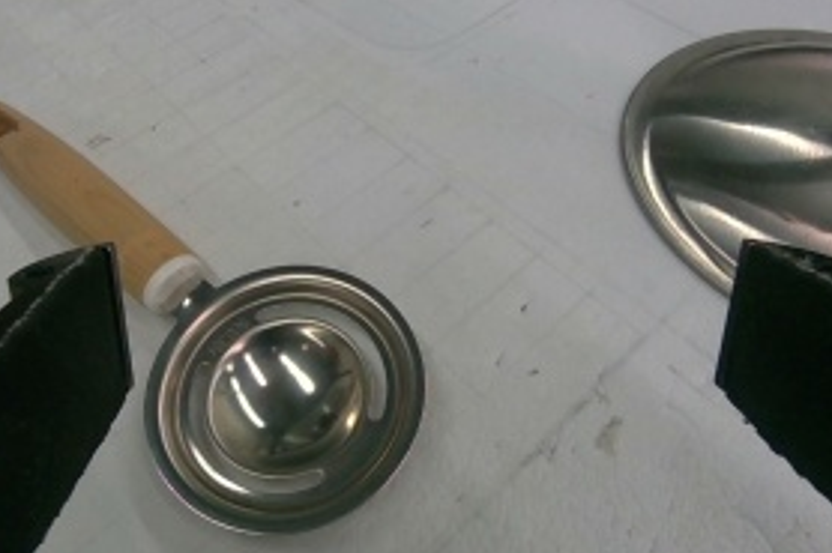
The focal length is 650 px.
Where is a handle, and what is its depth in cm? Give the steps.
Location: (76, 195)
Opposite edges: (60, 228), (106, 177)
Span in the image = sqrt((106 - 60)^2 + (228 - 177)^2) = 69 px
True span: about 2.1 cm
Depth = focal length * true span / span in the image = 650 * 2.1 / 69 = 19.8 cm
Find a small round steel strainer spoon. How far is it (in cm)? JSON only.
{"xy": [285, 390], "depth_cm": 17.1}
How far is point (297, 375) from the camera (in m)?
0.173
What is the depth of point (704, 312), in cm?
19.0
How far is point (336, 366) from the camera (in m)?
0.173
